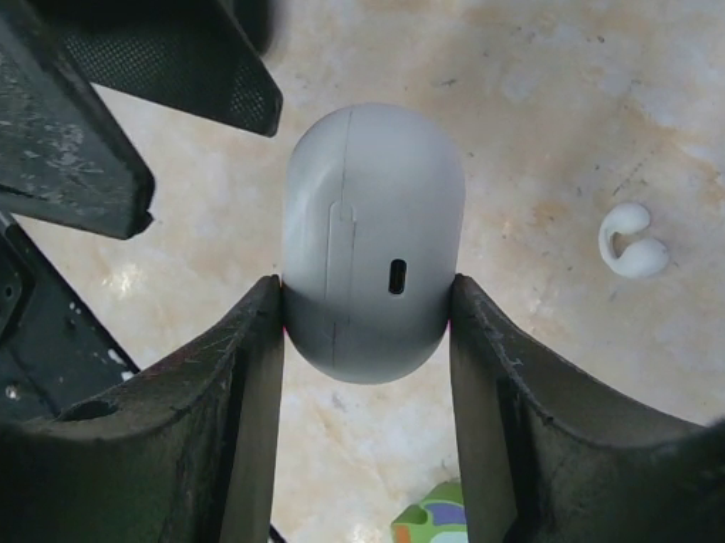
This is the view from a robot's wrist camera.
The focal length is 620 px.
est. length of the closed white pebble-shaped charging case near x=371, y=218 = 6.3 centimetres
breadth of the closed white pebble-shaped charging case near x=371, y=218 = 3.8 centimetres
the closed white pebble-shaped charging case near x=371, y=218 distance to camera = 12.6 centimetres
